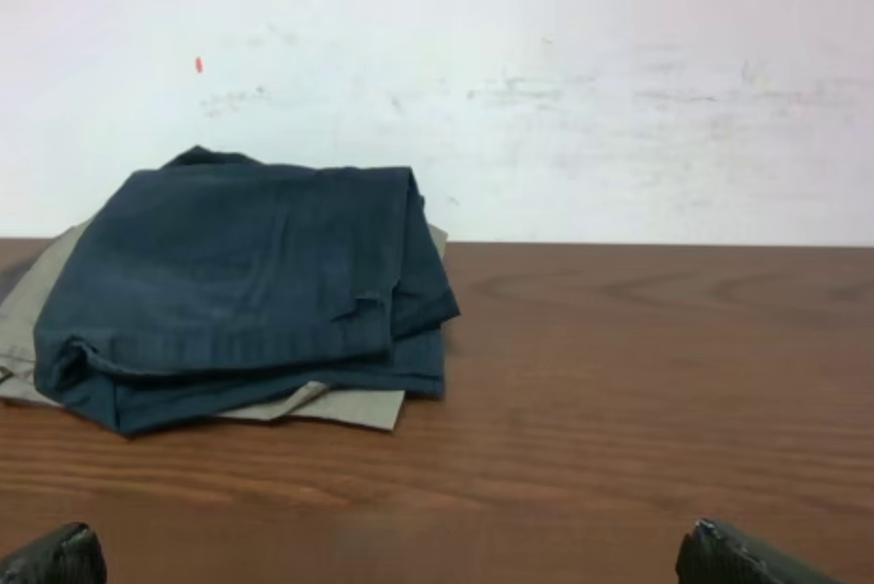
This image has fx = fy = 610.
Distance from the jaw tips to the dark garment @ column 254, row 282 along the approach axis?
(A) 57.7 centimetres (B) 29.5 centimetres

B

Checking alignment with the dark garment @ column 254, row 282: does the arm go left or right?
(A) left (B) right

A

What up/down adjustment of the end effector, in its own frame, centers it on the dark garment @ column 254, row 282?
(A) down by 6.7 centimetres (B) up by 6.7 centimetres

A

